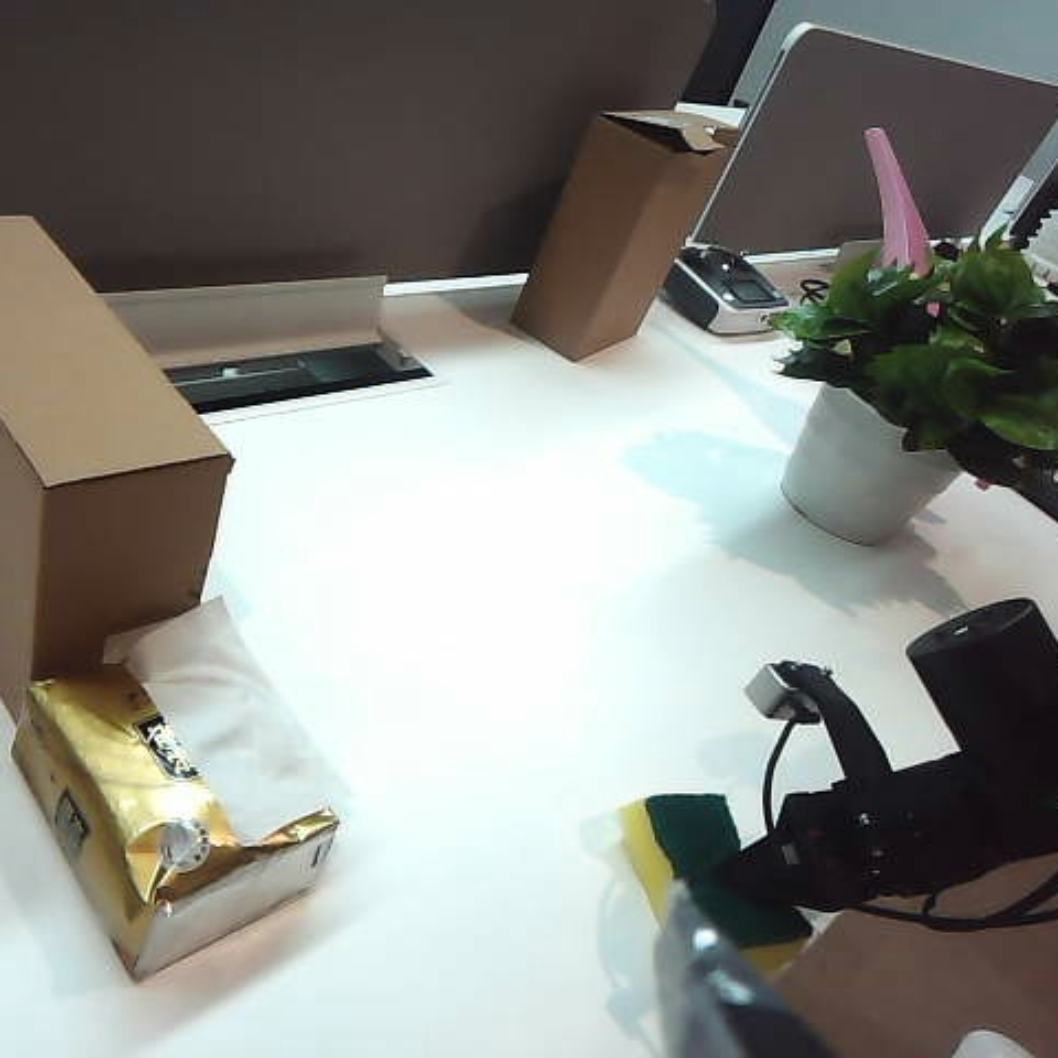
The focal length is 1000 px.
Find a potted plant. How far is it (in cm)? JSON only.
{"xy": [913, 386], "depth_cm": 84.7}
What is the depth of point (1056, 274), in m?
2.269
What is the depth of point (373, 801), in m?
0.561
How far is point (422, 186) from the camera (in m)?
0.982
